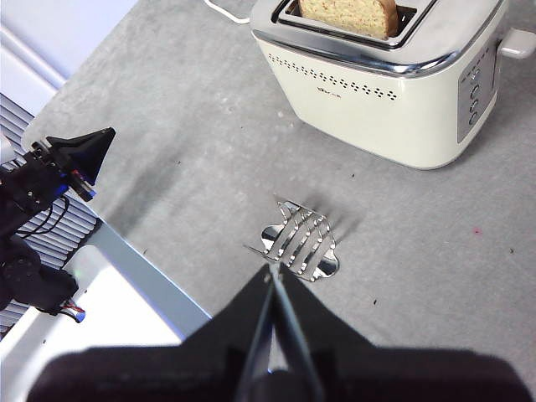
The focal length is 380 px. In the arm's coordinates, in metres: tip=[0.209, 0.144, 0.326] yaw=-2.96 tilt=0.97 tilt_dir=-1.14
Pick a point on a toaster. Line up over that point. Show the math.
Toaster: at (394, 84)
Spot straight below the gripper: (377, 390)
Error right in the picture ~ 0.062 m
Error up in the picture ~ 0.219 m
Picture right, in the arm's axes = (cos(yaw), sin(yaw)) = (cos(-2.96), sin(-2.96)) = (-0.984, -0.181)
Picture up, in the arm's axes = (-sin(yaw), cos(yaw)) = (0.181, -0.984)
Move = error right * picture right + error up * picture up = 0.062 * (-0.984, -0.181) + 0.219 * (0.181, -0.984) = (-0.021, -0.227) m
New position = tip + move = (0.209, 0.144) + (-0.021, -0.227) = (0.188, -0.083) m
Distance to move = sqrt((-0.021)**2 + (-0.227)**2) = 0.228 m
Lined up before the move (within 0.02 m)? 0.228 >= 0.02, so no
